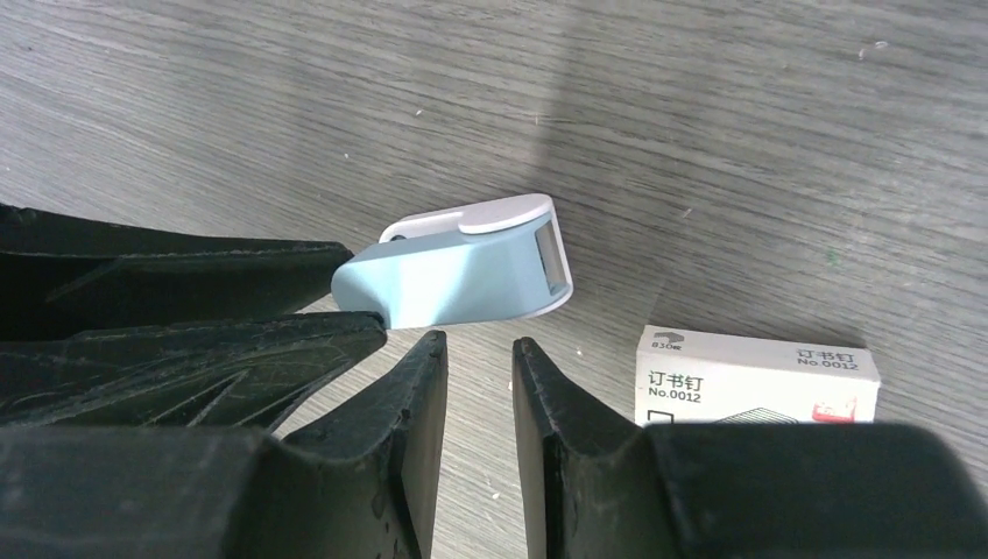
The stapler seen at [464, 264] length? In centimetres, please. 6.5 centimetres.
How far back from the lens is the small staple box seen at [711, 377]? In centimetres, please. 12.7 centimetres.
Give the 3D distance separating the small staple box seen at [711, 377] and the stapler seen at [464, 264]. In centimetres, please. 6.8 centimetres.
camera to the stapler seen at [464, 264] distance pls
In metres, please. 0.126 metres.
